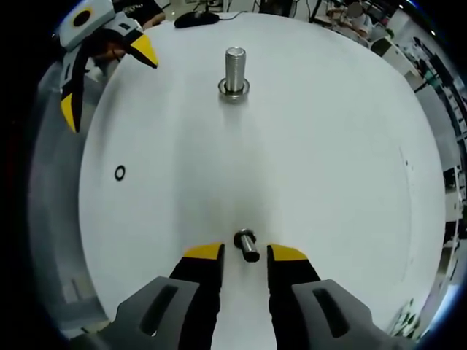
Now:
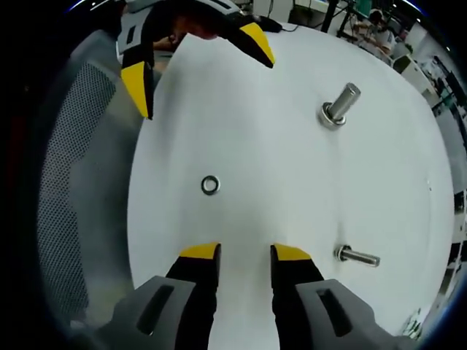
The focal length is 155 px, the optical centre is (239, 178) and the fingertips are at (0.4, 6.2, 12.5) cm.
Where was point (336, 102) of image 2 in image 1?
[227, 74]
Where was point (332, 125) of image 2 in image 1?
[232, 98]
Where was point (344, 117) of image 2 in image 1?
[244, 87]
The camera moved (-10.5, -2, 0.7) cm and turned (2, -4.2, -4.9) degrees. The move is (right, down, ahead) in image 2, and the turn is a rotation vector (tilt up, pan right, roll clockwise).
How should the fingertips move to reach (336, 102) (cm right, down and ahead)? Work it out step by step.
Same point in image 1: (227, 74)
Lens distortion: too large to triangulate
Depth by eye ≈ 13.2 cm
Right of the camera ≈ 10.7 cm
Down from the camera ≈ -8.4 cm
From the fingertips = (right, down, depth) − fingertips = (10.7, -8.4, 13.2) − (0.4, 6.2, 12.5) = (10.3, -14.6, 0.7) cm
If I closed now, would that point be between the fingertips? no
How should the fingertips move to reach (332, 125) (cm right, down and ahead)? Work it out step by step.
Same point in image 1: (232, 98)
Lens distortion: too large to triangulate
Depth by eye ≈ 15.3 cm
Right of the camera ≈ 11.1 cm
Down from the camera ≈ -6.4 cm
From the fingertips = (right, down, depth) − fingertips = (11.1, -6.4, 15.3) − (0.4, 6.2, 12.5) = (10.7, -12.6, 2.8) cm
If I closed now, would that point be between the fingertips? no
